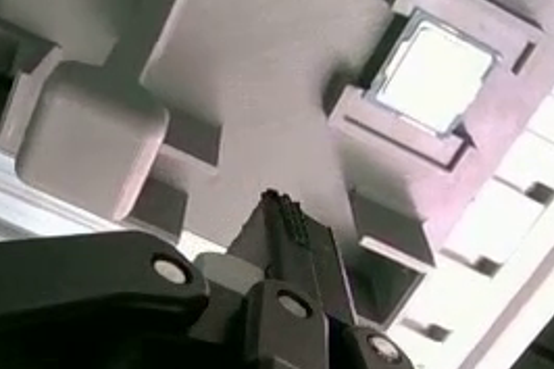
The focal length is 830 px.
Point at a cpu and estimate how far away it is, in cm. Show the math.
Position in the image: (432, 71)
Opposite edges: (406, 118), (457, 34)
Size in the image = √((457 - 406)² + (118 - 34)²) = 98 px
Real size ≈ 3.4 cm
Depth = focal length × real size / size in the image = 830 × 3.4 / 98 = 28.8 cm
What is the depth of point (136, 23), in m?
0.24
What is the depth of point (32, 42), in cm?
31.1
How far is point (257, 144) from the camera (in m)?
0.34
